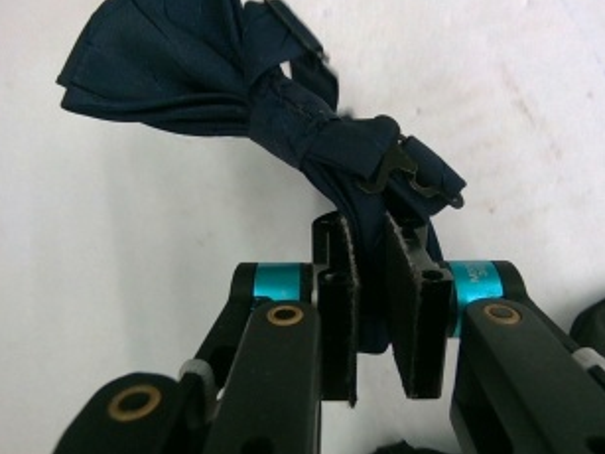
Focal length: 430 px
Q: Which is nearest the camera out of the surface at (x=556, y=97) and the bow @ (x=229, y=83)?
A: bow @ (x=229, y=83)
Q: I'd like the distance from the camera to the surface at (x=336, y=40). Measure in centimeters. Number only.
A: 19.3
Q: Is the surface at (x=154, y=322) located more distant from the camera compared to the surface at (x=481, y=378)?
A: yes
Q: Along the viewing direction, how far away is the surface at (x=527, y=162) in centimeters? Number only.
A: 16.5
